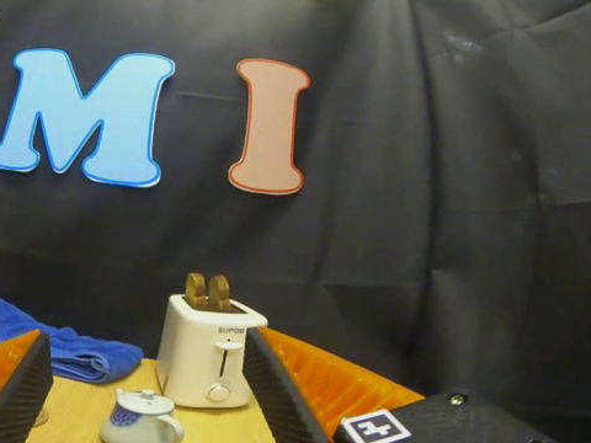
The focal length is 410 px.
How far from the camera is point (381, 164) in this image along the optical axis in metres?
0.83

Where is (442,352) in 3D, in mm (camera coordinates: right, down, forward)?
(273, 252, 616)

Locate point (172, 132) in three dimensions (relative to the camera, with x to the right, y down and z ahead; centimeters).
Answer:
(-22.8, -19.2, 70.0)

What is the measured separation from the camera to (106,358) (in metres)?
0.50

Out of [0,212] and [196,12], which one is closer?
[0,212]

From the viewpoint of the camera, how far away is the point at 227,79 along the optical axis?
29.87 inches

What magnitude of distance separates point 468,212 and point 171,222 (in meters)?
0.54

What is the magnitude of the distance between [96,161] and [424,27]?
2.896ft

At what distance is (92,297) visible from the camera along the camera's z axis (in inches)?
25.15

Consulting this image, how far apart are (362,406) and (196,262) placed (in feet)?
2.12

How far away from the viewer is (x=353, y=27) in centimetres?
91.2

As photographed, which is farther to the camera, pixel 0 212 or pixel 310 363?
pixel 0 212

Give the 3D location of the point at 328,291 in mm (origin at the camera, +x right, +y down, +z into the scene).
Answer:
(73, 157, 792)

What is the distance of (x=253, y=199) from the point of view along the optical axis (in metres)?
0.76

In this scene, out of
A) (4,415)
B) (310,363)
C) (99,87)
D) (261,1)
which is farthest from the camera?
(261,1)

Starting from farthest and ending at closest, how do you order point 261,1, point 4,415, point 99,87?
point 261,1 → point 99,87 → point 4,415

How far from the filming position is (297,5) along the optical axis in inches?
34.10

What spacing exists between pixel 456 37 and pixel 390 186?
436 millimetres

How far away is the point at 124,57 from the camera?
676 millimetres

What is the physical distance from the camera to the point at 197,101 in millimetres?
728

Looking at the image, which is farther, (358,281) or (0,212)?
(358,281)

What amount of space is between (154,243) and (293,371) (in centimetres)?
61.3

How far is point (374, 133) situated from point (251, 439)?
2.311ft
